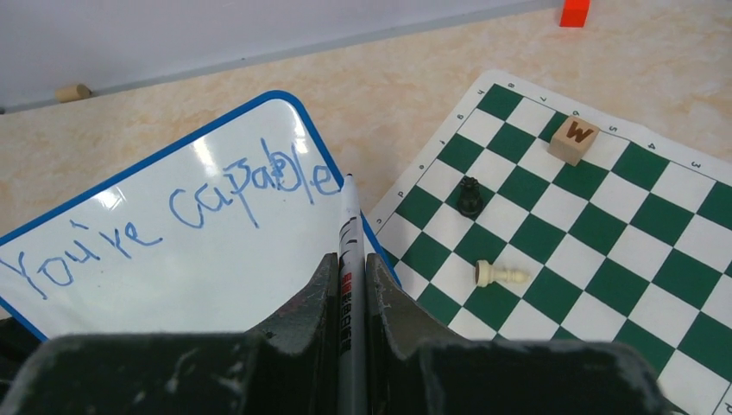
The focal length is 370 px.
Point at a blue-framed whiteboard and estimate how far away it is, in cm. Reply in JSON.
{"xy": [189, 244], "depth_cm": 30.2}
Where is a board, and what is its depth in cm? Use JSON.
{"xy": [611, 225], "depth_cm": 33.3}
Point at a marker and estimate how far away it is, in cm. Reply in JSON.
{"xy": [351, 261], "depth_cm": 13.0}
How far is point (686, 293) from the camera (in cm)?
30.0
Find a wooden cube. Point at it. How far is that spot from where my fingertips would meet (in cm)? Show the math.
Where the fingertips would meet: at (356, 261), depth: about 14.9 cm
Wooden cube: at (572, 138), depth: about 34.2 cm
Forward = object depth - fingertip depth = 34.2 - 14.9 = 19.3 cm
Right of the fingertips: about 19.4 cm
Down from the fingertips: about -8.6 cm
Distance = sqrt(forward^2 + right^2 + down^2) = sqrt(19.3^2 + 19.4^2 + (-8.6)^2) = 28.7 cm
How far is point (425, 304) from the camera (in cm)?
35.2
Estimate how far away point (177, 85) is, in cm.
56.8
